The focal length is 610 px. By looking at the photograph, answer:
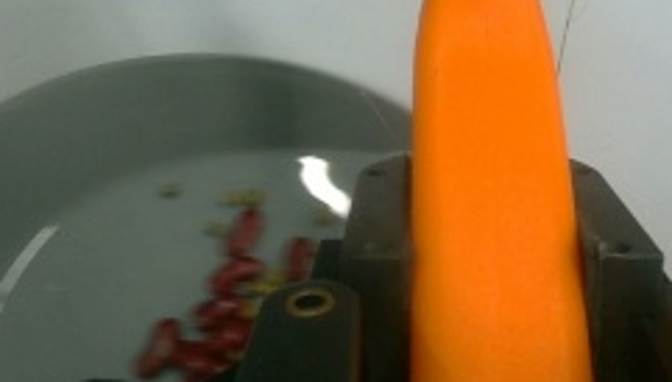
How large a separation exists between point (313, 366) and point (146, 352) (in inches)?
5.49

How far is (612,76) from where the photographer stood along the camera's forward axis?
0.218 meters

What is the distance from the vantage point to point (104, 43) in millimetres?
256

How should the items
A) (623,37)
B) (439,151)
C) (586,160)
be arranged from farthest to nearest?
(623,37)
(586,160)
(439,151)

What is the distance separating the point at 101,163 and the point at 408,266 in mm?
173

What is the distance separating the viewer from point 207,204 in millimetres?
211

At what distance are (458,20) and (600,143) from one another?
129mm

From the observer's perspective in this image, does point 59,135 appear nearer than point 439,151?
No

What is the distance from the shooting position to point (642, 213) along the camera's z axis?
18.8 centimetres

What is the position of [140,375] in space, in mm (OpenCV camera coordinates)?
(-55, 53, 184)

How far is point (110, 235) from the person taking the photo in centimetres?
20.9

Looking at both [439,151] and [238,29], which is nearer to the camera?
[439,151]

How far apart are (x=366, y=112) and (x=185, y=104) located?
0.068 metres

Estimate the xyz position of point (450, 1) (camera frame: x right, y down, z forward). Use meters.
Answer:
(0.020, -0.032, 0.101)

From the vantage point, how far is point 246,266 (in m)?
0.197

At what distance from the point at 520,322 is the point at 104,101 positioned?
0.671ft

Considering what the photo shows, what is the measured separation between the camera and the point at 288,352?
0.210ft

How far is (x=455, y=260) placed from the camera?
0.259 ft

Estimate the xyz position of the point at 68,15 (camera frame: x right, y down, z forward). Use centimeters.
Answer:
(-11.0, -7.3, 26.6)

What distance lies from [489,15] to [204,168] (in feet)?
0.463

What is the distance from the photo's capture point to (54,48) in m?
0.257

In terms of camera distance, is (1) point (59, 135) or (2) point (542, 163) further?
(1) point (59, 135)

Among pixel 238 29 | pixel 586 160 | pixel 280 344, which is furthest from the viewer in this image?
pixel 238 29
